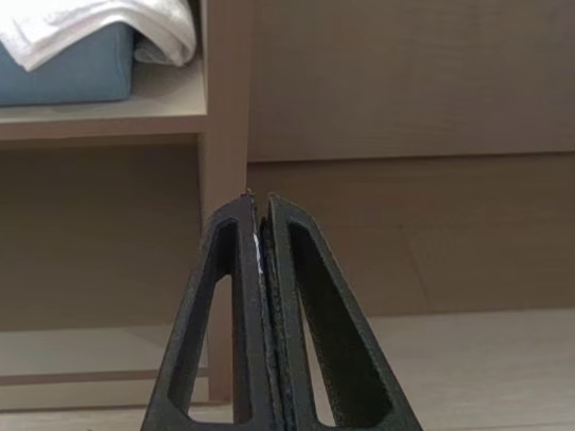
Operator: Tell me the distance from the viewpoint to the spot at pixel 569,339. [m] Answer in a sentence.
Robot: It's 1.007 m away.
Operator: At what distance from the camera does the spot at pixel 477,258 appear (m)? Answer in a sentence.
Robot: The spot at pixel 477,258 sits about 1.125 m away.
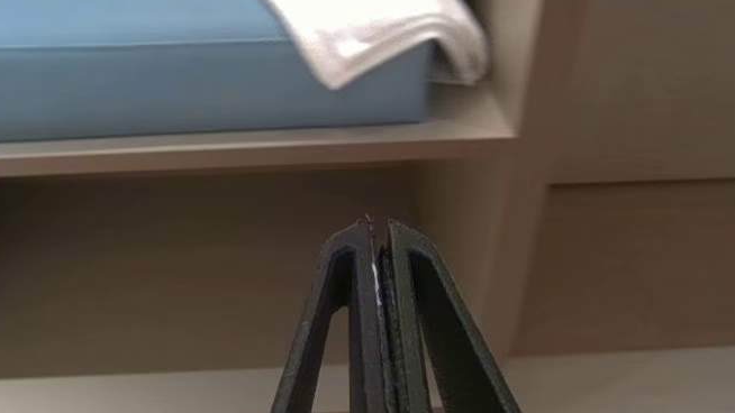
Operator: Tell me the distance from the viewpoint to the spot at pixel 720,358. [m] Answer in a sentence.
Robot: It's 1.004 m away.
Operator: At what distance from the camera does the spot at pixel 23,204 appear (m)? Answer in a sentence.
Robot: The spot at pixel 23,204 sits about 1.094 m away.
